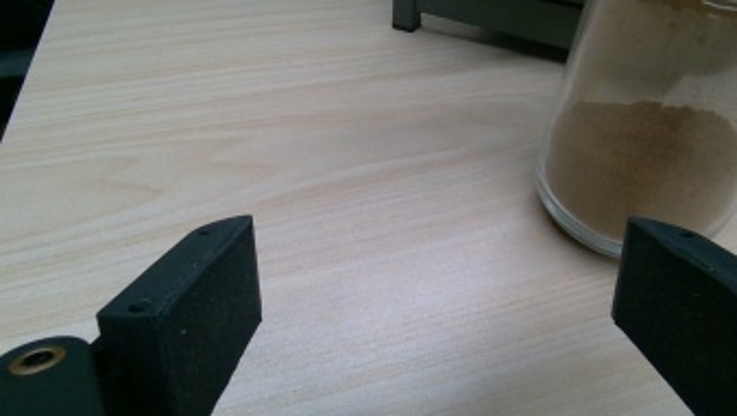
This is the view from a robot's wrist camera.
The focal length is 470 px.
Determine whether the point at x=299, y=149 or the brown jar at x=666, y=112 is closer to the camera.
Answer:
brown jar at x=666, y=112
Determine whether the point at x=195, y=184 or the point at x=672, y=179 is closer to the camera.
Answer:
point at x=672, y=179
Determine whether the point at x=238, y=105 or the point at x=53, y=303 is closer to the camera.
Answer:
point at x=53, y=303
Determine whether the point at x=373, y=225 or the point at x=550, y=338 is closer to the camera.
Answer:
point at x=550, y=338
